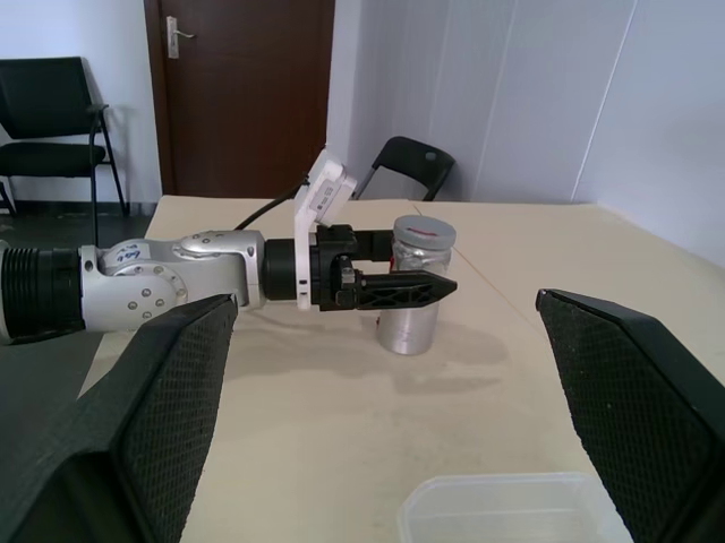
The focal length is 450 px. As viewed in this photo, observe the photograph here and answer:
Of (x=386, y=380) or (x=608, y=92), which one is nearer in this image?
(x=386, y=380)

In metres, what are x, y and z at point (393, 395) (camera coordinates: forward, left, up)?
(0.330, -0.030, -0.093)

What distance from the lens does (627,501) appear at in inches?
2.79

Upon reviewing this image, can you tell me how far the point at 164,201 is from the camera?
60.4 centimetres

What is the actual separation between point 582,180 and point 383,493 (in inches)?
30.88

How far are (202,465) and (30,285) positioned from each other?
241mm

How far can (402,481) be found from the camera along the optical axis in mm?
265

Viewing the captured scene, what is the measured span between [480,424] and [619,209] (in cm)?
64.7

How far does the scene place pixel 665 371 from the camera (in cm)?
6.4

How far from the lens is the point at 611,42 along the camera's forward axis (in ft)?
2.55

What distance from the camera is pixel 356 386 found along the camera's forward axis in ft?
1.10

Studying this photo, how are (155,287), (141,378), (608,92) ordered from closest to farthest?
(141,378)
(155,287)
(608,92)

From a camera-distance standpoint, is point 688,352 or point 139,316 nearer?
point 688,352

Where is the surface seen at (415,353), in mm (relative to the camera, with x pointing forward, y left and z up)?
(372, -51, -69)

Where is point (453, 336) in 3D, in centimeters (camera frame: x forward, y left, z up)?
(40.3, -9.1, -6.0)

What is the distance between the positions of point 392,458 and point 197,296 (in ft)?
0.54

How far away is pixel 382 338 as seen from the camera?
0.38m

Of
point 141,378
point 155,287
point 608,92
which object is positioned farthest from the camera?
point 608,92

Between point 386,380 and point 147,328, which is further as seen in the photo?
point 386,380

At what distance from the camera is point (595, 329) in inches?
3.16

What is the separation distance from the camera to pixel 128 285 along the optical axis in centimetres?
27.1

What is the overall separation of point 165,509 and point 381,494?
0.22 m

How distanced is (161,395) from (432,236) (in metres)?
0.27
